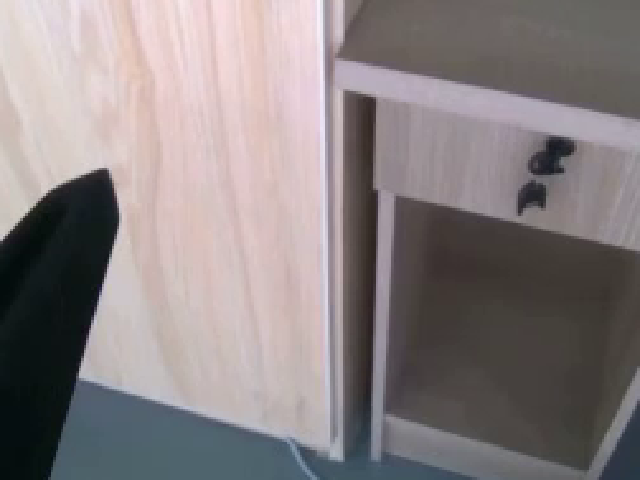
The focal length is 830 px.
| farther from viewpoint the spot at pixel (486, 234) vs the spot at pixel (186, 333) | The spot at pixel (486, 234) |
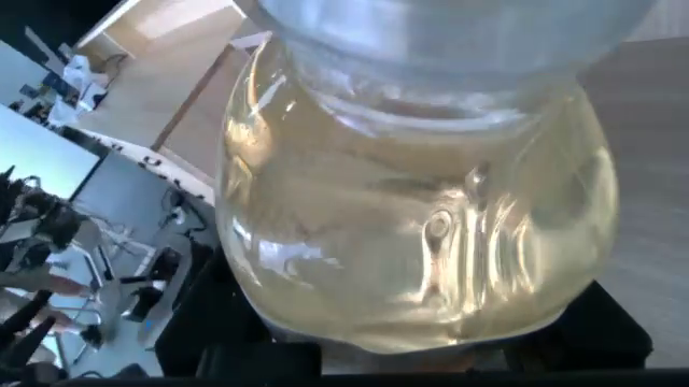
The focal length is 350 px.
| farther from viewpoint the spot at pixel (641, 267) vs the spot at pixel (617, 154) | The spot at pixel (617, 154) |
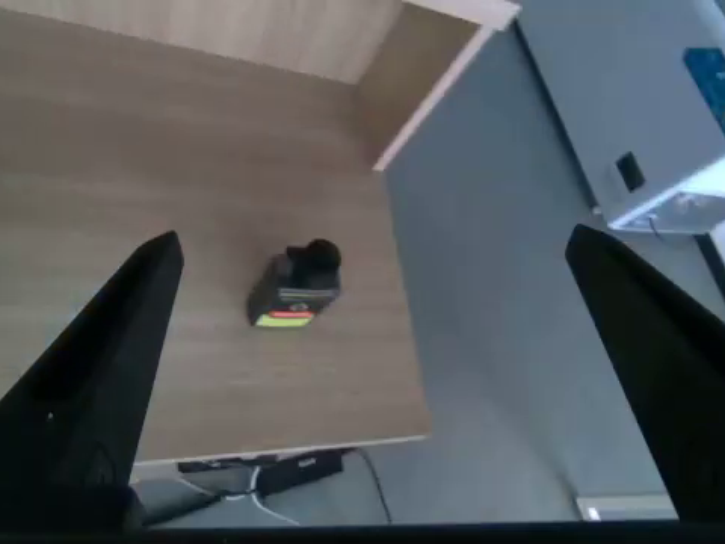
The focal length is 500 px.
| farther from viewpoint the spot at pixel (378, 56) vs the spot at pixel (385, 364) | The spot at pixel (378, 56) |
